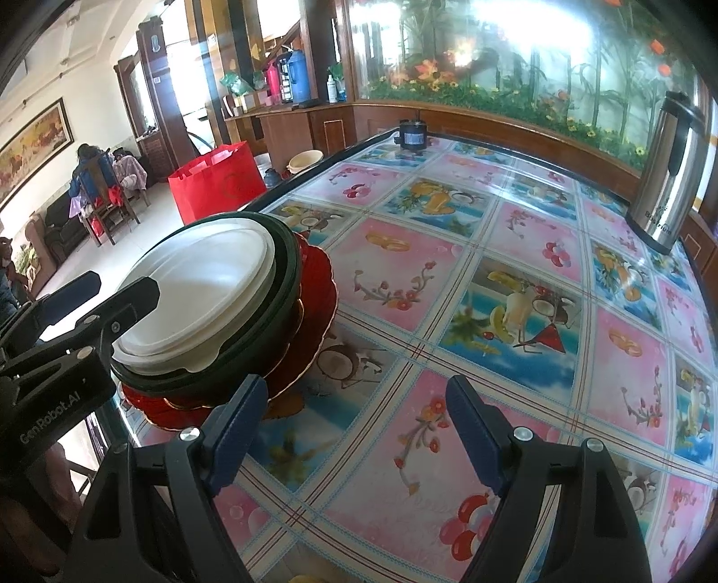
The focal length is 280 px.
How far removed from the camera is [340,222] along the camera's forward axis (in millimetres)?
327

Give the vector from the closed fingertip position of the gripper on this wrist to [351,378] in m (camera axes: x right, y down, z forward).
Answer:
(-0.005, 0.017, 0.066)

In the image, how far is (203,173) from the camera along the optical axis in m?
0.508

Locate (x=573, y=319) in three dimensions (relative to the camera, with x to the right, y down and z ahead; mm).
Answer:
(205, 15, 203)

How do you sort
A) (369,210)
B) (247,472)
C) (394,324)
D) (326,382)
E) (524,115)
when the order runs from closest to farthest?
(247,472) → (326,382) → (394,324) → (369,210) → (524,115)

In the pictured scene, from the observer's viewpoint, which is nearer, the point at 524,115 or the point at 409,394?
the point at 409,394

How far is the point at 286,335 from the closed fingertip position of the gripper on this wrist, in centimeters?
5.6

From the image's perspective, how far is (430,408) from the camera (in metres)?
0.174

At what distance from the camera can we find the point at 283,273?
0.165 m

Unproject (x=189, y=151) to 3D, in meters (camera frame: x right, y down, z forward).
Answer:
(-2.143, -1.958, 2.679)

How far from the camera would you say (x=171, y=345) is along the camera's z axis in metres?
0.121

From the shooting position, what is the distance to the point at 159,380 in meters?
0.121

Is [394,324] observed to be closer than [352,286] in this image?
Yes

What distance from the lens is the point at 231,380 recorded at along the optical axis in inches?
5.31

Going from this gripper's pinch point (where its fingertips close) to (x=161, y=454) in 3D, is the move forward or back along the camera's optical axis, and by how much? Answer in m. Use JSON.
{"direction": "back", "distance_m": 0.072}

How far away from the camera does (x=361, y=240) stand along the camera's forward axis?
300mm

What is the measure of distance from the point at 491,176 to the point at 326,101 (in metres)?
1.270

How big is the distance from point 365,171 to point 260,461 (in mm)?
434

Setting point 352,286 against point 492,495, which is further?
point 352,286

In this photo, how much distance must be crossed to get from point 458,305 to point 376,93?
4.496 feet

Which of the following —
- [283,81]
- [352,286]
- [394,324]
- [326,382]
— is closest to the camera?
[326,382]

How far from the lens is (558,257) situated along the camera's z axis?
259 mm

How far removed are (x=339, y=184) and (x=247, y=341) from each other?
0.337 metres

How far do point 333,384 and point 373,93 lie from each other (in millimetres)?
1451

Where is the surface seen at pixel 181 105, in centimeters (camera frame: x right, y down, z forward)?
(-232.6, -264.1, 239.7)

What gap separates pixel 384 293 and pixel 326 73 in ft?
4.911

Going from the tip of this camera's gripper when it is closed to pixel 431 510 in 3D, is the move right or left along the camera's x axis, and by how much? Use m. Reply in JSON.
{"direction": "right", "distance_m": 0.044}
